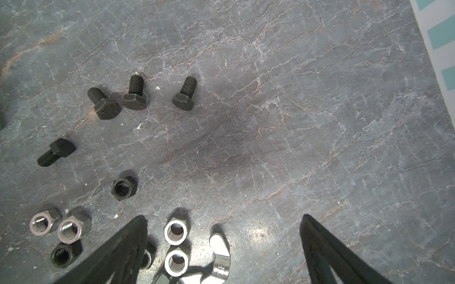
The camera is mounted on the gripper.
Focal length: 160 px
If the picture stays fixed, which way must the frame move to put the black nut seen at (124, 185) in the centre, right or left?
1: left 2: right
1: left
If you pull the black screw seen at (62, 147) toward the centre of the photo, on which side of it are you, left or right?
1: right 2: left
1: right
